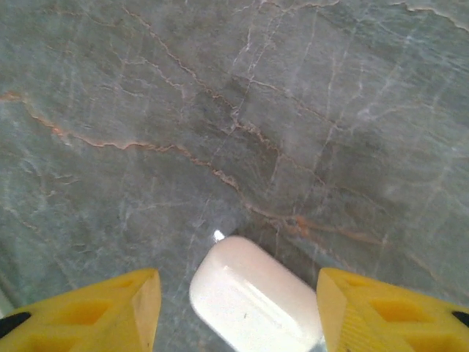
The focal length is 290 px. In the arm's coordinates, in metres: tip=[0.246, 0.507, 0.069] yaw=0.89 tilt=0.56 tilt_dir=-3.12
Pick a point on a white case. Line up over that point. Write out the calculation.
White case: pixel (253, 301)
Going straight down, the gripper lands at: (268, 250)
Gap right in the image ≈ -0.003 m
Gap up in the image ≈ -0.020 m
Image right, in the arm's axes = (cos(yaw), sin(yaw)) = (cos(0.89), sin(0.89)) = (0.629, 0.777)
Image up, in the arm's axes = (-sin(yaw), cos(yaw)) = (-0.777, 0.629)
Move = gap right × image right + gap up × image up = -0.003 × (0.629, 0.777) + (-0.020) × (-0.777, 0.629) = (0.014, -0.015) m
Target = tip + move = (0.246, 0.507) + (0.014, -0.015) = (0.260, 0.492) m
Distance to move = √(0.014² + (-0.015)²) = 0.021 m
Lined up to begin with (within 0.02 m)? 0.021 ≥ 0.02, so no
